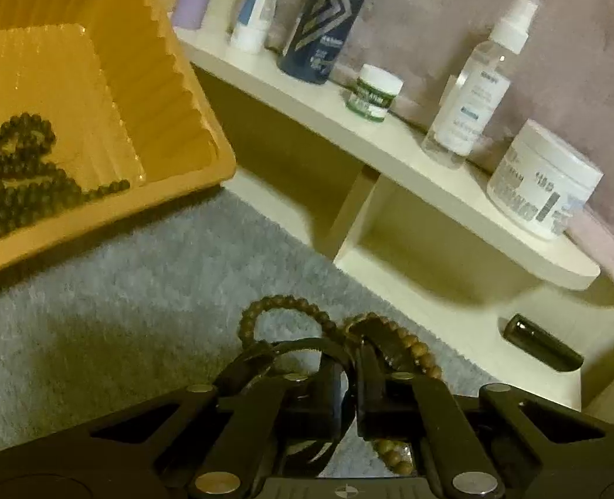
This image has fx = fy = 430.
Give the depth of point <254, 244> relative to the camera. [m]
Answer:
approximately 0.298 meters
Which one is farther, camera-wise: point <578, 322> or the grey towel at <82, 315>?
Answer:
point <578, 322>
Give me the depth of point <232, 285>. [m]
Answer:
approximately 0.261 meters
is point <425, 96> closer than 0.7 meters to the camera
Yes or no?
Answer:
yes
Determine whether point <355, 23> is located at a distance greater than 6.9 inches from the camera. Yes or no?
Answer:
yes
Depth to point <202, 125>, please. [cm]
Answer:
approximately 28.9 centimeters
